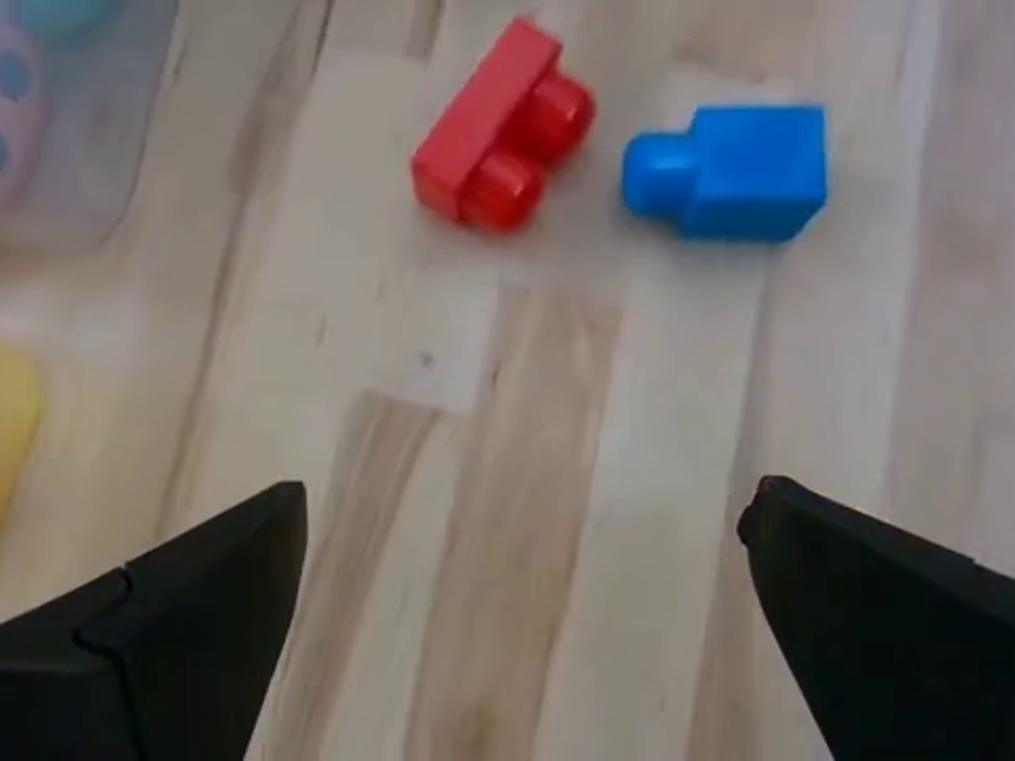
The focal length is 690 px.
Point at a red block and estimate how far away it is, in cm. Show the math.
Position in the image: (512, 125)
Edge pixels: (448, 218), (557, 61)
Size in the image = √((557 - 448)² + (218 - 61)²) = 191 px
Actual size ≈ 6.1 cm
Depth = focal length × actual size / size in the image = 690 × 6.1 / 191 = 22.0 cm
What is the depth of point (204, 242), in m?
0.255
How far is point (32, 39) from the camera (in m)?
0.230
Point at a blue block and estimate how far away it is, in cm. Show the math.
Position in the image: (724, 178)
Edge pixels: (622, 174), (827, 174)
Size in the image = 827 - 622 = 205 px
Actual size ≈ 6.0 cm
Depth = focal length × actual size / size in the image = 690 × 6.0 / 205 = 20.2 cm
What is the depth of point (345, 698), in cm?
22.2
